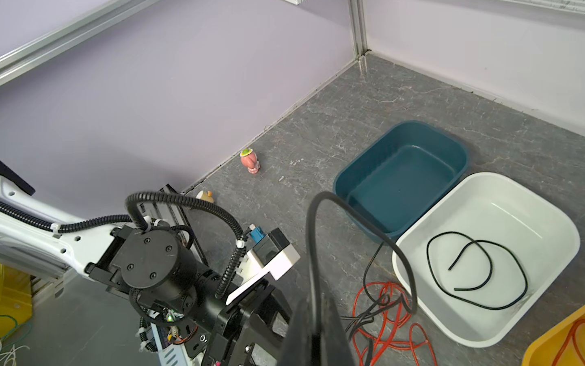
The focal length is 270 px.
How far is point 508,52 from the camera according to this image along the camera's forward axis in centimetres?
53.3

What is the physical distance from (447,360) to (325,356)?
0.425 metres

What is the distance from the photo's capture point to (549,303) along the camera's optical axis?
378 mm

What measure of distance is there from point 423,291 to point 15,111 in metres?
0.767

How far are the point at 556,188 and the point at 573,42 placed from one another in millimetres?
252

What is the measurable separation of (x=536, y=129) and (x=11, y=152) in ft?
3.385

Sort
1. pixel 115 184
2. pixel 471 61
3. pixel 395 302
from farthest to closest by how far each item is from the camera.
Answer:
pixel 115 184, pixel 471 61, pixel 395 302

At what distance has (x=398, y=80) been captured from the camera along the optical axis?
2.391 ft

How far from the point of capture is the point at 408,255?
0.463 meters

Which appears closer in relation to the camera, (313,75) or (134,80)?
(134,80)

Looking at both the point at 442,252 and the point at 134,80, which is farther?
the point at 134,80

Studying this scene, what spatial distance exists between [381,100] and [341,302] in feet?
1.598

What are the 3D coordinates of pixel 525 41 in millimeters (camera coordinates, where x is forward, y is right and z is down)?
(497, 474, -269)

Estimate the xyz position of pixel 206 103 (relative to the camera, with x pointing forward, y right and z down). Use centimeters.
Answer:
(70.2, -21.6, -19.3)

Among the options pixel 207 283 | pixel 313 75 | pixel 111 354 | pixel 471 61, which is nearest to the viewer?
pixel 207 283

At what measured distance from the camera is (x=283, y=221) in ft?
1.969

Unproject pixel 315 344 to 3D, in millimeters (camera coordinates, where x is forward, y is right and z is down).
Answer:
(78, 7, 41)

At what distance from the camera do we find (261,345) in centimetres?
31.1

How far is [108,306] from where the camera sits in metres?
0.626

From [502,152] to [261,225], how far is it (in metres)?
0.522

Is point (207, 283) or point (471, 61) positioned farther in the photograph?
point (471, 61)

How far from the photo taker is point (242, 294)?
13.25 inches

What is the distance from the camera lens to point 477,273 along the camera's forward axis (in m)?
0.425
